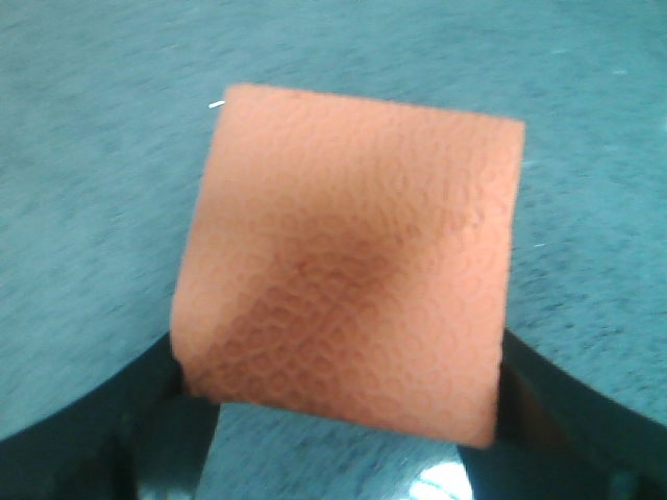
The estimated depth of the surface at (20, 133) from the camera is 23.2cm.
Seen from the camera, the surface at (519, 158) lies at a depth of 9.5cm.
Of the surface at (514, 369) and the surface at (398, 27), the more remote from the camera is the surface at (398, 27).
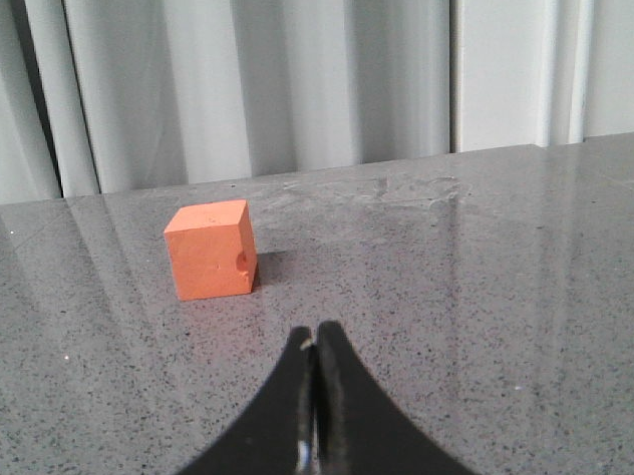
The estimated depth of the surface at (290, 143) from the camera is 73.2cm.
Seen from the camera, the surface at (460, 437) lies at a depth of 24.7cm.
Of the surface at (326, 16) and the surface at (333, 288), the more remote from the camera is the surface at (326, 16).
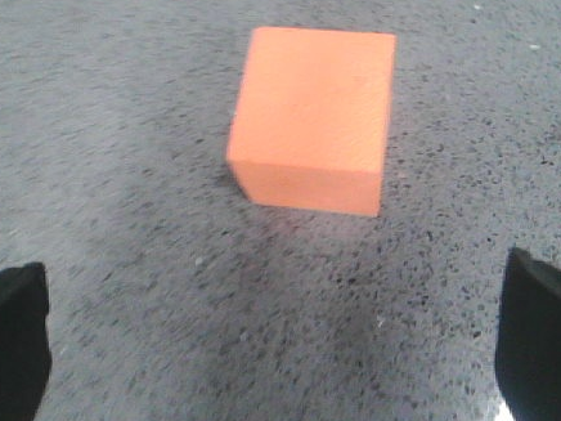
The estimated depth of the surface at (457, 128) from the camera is 29.9cm.
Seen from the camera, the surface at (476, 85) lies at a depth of 30.4cm.
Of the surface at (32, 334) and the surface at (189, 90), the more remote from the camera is the surface at (189, 90).
